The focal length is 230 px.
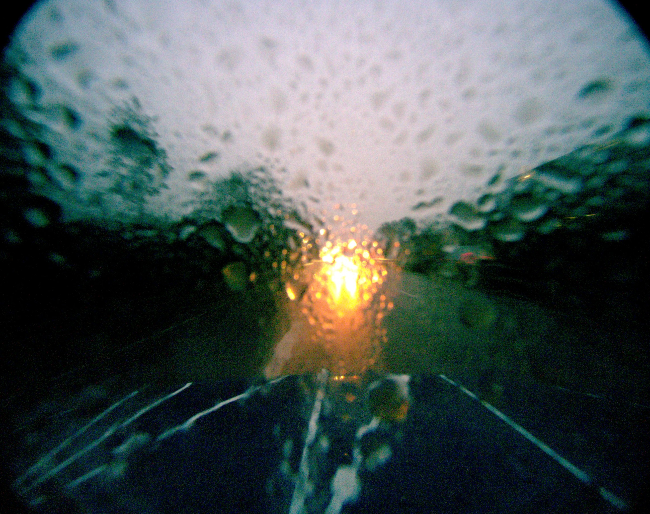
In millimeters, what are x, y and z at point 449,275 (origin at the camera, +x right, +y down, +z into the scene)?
(8953, 1176, 16570)

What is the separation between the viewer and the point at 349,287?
40.0 feet

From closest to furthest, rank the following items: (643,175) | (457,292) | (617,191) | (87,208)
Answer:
(457,292) < (87,208) < (643,175) < (617,191)

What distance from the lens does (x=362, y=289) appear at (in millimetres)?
11282

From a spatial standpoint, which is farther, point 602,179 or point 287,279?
point 602,179

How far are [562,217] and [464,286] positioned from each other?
78.6ft

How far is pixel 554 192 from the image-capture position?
26779 millimetres

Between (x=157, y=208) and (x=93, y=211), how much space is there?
5.66 metres

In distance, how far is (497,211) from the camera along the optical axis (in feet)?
131

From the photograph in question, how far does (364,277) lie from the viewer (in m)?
17.1

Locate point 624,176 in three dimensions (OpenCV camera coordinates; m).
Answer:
(29.86, -8.28, 22.82)

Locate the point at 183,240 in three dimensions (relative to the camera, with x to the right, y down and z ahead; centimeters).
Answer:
(-1104, -146, 1768)

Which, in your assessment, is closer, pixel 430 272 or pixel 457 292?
pixel 457 292

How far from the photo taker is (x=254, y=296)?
1067 centimetres

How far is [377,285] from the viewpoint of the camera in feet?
40.3

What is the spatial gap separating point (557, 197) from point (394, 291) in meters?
30.6

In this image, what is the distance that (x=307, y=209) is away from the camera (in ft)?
230

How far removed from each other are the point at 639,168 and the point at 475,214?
21332 mm

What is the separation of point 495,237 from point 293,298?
42.7 meters

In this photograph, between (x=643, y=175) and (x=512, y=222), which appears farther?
(x=512, y=222)

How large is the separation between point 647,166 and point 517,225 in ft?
41.3

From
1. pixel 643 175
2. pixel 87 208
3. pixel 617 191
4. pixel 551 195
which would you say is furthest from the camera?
pixel 551 195

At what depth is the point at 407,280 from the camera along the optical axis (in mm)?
14982
